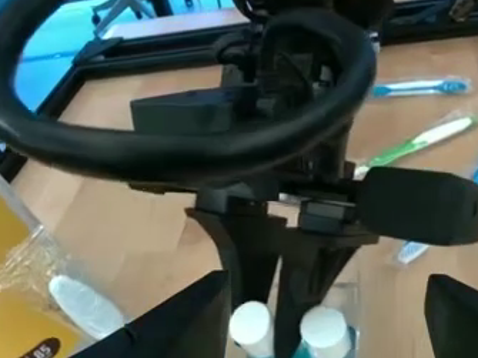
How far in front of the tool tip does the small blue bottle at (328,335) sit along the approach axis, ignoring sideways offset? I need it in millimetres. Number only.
91
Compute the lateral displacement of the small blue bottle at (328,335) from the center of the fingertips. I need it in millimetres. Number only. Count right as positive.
11
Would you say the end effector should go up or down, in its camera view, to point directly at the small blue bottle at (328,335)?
down
